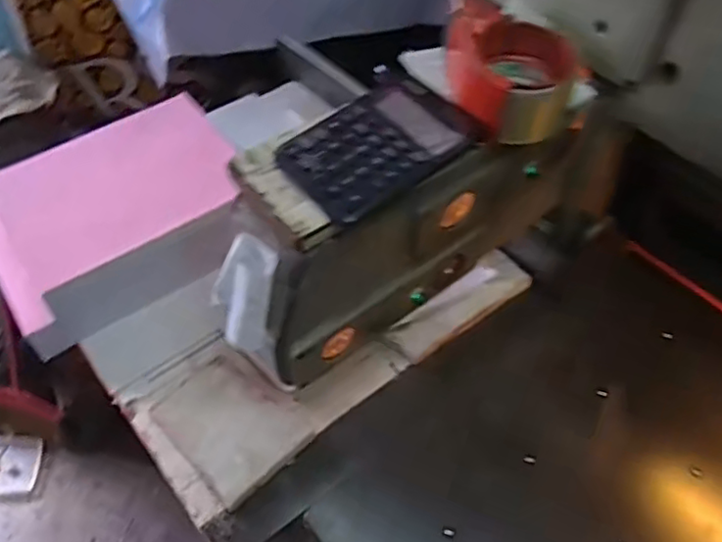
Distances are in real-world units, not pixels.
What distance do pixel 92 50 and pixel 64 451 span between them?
3.288 ft

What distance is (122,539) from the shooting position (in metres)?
1.506

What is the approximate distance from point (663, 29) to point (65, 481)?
163.2 centimetres

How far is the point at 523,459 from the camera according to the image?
654 mm

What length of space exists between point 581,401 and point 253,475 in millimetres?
358

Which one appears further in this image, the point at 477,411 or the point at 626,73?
the point at 477,411

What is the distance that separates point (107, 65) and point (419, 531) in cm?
110.4

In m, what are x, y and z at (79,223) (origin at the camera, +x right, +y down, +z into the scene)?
(-0.333, -0.056, 0.747)

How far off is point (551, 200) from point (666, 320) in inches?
8.07

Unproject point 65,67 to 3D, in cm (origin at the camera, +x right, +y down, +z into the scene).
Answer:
(-58.9, -40.6, 125.5)

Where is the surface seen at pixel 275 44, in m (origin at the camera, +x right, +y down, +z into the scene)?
(-0.138, -0.367, 1.026)

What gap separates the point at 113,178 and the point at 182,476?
37.8cm

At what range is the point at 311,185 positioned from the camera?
0.484 metres

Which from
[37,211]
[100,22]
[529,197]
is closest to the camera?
[529,197]

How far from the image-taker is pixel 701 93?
544 mm

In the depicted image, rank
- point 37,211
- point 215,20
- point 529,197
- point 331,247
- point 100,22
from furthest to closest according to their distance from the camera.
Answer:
point 100,22 → point 215,20 → point 37,211 → point 529,197 → point 331,247

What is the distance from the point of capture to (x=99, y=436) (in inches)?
64.39

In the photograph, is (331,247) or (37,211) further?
(37,211)

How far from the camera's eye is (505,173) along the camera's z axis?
1.888 ft

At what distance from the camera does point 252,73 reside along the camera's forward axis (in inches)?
46.70

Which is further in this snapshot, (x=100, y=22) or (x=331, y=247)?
(x=100, y=22)

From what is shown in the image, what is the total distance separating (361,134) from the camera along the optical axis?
1.668 ft

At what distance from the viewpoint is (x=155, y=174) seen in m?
0.823
